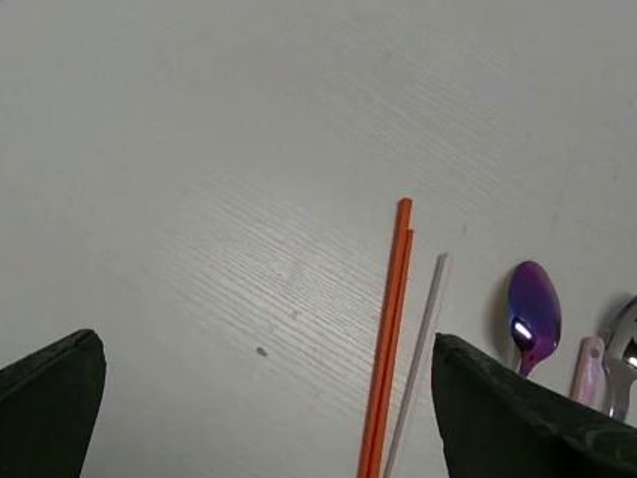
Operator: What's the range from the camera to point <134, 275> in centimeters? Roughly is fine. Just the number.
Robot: 34
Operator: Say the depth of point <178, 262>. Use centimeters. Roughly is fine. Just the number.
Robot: 34
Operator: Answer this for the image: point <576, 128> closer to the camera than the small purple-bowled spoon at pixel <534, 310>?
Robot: no
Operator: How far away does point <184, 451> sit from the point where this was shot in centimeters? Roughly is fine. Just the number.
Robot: 32
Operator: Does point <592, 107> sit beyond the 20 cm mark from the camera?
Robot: yes
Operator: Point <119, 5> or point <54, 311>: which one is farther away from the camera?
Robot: point <119, 5>
